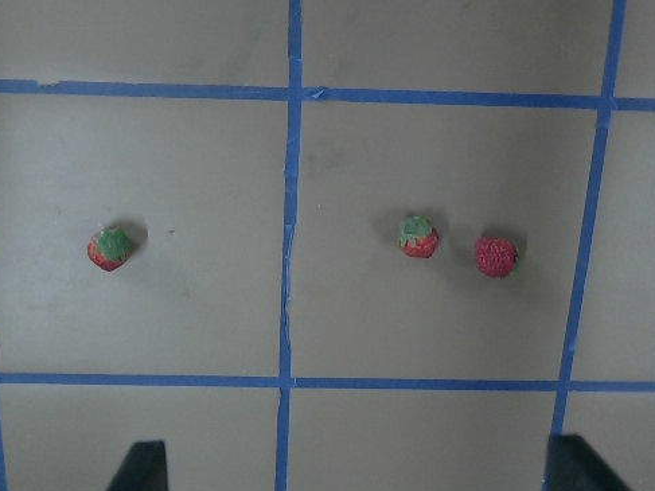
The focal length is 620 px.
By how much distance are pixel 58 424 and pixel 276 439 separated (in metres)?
0.185

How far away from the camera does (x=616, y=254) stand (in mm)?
514

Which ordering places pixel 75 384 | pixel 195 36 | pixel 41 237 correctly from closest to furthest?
pixel 195 36
pixel 41 237
pixel 75 384

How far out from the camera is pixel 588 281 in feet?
1.703

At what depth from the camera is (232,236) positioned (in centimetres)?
49.1

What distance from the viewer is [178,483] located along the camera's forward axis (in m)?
0.548

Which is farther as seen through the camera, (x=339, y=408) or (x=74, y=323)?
(x=339, y=408)

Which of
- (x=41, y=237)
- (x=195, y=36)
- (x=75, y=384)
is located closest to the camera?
(x=195, y=36)

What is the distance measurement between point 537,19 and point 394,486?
40.4cm

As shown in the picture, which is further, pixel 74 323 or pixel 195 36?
pixel 74 323

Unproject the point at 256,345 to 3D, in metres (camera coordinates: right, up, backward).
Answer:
(-0.059, -0.082, -0.517)

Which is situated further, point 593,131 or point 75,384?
point 75,384

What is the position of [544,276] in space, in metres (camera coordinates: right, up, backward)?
(0.176, -0.025, -0.516)

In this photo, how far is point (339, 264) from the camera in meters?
0.503

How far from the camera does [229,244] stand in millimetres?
493

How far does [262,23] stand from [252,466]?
368 mm

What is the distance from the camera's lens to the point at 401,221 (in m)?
0.496

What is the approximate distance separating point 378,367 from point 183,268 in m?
0.182

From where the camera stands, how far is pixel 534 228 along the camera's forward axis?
504mm

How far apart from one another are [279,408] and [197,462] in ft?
0.289

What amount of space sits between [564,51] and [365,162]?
0.168 meters

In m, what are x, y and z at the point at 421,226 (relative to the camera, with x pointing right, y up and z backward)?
(0.071, 0.014, -0.477)

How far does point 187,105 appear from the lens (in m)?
0.461
